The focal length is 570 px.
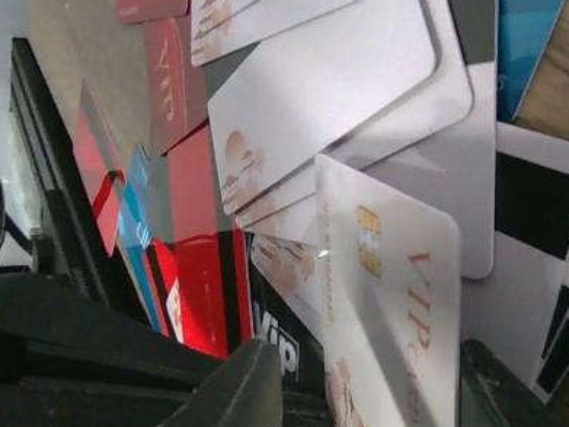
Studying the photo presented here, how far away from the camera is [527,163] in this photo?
0.085 m

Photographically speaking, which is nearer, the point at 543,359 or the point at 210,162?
the point at 543,359

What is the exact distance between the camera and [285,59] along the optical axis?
0.443 feet

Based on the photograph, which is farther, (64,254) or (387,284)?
(64,254)

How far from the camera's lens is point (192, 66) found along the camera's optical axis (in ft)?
0.606

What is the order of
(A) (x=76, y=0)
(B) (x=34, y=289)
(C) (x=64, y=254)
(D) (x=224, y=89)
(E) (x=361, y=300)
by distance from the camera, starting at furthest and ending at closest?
(C) (x=64, y=254), (A) (x=76, y=0), (D) (x=224, y=89), (B) (x=34, y=289), (E) (x=361, y=300)

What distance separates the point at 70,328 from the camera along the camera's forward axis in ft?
0.423

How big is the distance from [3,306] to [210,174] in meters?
0.073

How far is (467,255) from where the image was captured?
0.095 meters

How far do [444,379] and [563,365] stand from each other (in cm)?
1.9

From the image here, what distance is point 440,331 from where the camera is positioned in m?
0.084

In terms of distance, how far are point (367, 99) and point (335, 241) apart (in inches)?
1.16

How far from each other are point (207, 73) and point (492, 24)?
105 millimetres

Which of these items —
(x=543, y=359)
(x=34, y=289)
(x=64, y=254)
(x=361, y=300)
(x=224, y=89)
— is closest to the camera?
(x=543, y=359)

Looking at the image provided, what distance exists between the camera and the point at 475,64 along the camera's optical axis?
0.298 ft

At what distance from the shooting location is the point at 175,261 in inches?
8.56

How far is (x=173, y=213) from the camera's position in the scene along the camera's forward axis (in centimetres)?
21.5

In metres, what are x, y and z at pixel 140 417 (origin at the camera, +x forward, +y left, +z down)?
(0.118, 0.028, 0.040)

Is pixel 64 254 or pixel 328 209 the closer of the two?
pixel 328 209

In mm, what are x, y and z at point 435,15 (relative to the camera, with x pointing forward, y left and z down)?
(96, -27, -35)

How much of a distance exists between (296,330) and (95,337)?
0.158 ft

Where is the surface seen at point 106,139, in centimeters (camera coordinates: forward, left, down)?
(28.7, 8.6, -3.7)

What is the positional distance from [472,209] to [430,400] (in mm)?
31
